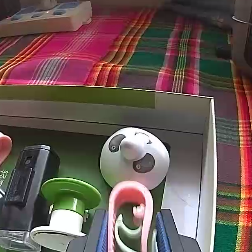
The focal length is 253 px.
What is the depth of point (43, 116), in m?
0.20
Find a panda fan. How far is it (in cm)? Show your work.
Pixel: (134, 156)
Opposite edges: (100, 155), (169, 161)
Span in pixels = sqrt((169 - 100)**2 + (161 - 155)**2) = 69 px
Actual span ~ 4.2 cm
Depth = focal length * actual span / span in pixels = 253 * 4.2 / 69 = 15.4 cm
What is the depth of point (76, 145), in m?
0.18
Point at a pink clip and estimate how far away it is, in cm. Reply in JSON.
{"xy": [132, 227], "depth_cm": 12.8}
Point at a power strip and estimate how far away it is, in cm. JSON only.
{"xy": [25, 21], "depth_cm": 32.7}
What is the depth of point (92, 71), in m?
0.24
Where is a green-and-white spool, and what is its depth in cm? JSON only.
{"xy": [66, 211], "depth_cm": 12.5}
